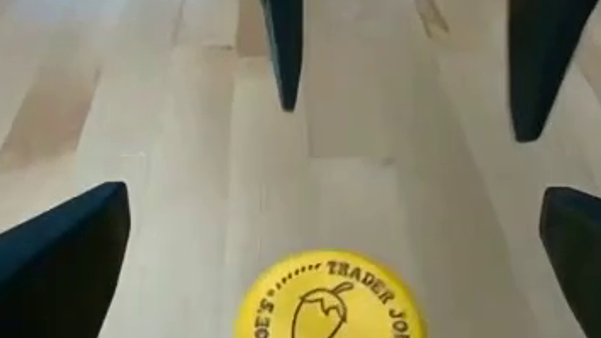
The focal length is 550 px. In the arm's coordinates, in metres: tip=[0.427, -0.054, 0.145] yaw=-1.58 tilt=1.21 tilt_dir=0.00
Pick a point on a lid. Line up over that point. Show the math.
Lid: pixel (328, 332)
Spot straight below the gripper: (317, 316)
Error right in the picture ~ 0.003 m
Error up in the picture ~ -0.004 m
Picture right, in the arm's axes = (cos(yaw), sin(yaw)) = (cos(-1.58), sin(-1.58)) = (-0.009, -1.000)
Picture up, in the arm's axes = (-sin(yaw), cos(yaw)) = (1.000, -0.009)
Move = error right * picture right + error up * picture up = 0.003 * (-0.009, -1.000) + (-0.004) * (1.000, -0.009) = (-0.004, -0.003) m
Goal = tip + move = (0.427, -0.054) + (-0.004, -0.003) = (0.423, -0.057) m
Distance to move = sqrt((-0.004)**2 + (-0.003)**2) = 0.005 m
Already lined up (within 0.02 m)? 0.005 < 0.02, so yes
